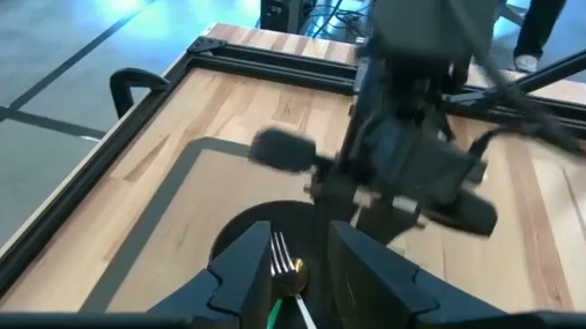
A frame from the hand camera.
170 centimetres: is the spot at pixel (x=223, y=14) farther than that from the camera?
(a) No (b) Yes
b
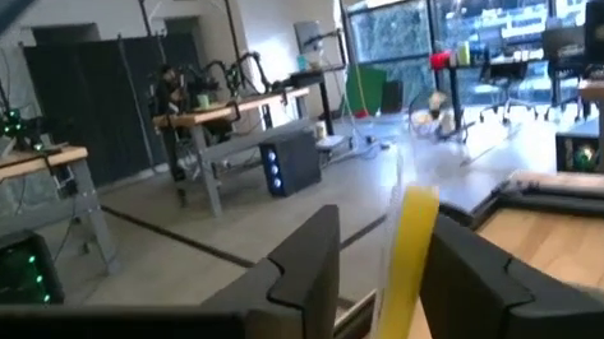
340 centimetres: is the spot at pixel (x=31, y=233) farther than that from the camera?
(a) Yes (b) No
b
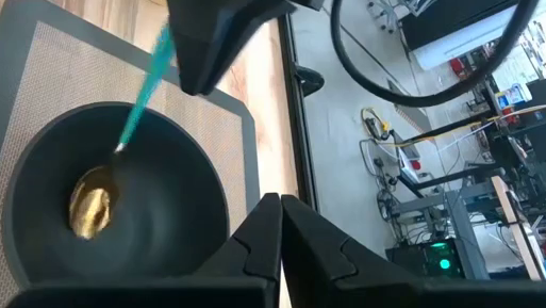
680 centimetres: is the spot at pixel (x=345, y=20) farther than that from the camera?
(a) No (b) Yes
a
